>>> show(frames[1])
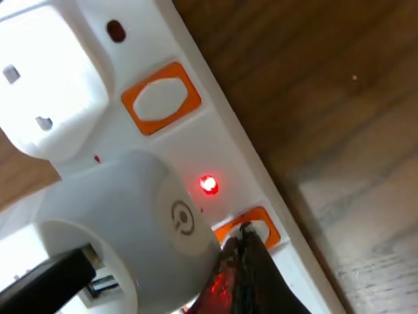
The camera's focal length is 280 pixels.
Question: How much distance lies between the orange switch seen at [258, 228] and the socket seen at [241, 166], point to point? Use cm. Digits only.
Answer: 2.3

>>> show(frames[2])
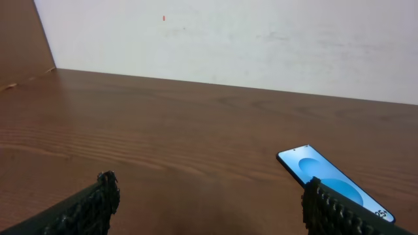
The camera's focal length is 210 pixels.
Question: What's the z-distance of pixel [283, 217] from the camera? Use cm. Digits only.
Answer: 26.3

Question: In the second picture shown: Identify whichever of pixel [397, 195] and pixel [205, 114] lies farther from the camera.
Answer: pixel [205, 114]

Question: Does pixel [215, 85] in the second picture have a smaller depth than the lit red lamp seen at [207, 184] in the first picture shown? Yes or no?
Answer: no

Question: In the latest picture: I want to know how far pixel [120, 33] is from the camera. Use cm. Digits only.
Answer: 58.1

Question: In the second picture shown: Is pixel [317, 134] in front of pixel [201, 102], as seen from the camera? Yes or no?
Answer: yes

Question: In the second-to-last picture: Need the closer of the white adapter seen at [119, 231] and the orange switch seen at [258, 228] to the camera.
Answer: white adapter

